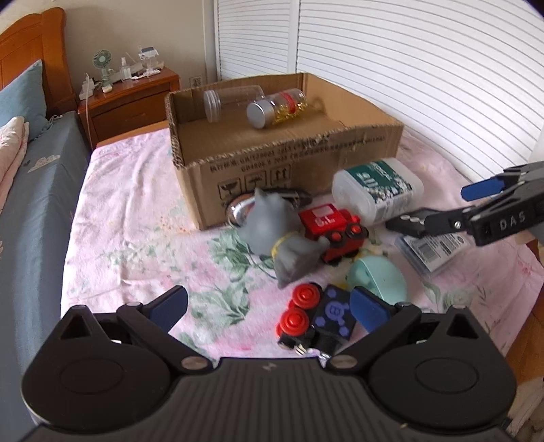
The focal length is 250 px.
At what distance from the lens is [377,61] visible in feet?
1.60

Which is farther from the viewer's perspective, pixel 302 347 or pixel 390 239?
pixel 390 239

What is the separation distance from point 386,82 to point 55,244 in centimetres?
83.4

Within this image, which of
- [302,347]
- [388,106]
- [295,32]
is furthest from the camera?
[295,32]

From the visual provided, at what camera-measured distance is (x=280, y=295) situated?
0.653 ft

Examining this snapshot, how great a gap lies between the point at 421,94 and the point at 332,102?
10.79 inches

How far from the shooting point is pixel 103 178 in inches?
11.94

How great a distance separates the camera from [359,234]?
0.675 ft

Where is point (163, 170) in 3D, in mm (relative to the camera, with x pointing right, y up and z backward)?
(-143, 78, -312)

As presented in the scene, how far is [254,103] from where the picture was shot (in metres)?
0.32

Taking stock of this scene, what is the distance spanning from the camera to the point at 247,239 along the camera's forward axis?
0.21 metres

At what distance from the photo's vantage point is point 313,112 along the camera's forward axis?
1.303 feet

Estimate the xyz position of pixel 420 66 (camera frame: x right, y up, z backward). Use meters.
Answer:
(0.333, 0.359, -0.402)

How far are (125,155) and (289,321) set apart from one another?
0.35 m

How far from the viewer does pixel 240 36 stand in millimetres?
945

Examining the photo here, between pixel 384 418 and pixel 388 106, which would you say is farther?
pixel 388 106

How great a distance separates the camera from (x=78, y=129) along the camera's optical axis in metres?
0.78

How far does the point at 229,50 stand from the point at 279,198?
130.6 centimetres

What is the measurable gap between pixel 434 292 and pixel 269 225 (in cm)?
16.4

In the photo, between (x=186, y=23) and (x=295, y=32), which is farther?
(x=186, y=23)

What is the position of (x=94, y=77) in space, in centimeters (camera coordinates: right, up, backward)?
(-90.1, 77.5, -89.4)

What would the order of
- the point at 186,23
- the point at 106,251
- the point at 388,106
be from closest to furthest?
the point at 106,251 < the point at 388,106 < the point at 186,23

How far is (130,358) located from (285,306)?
148 millimetres
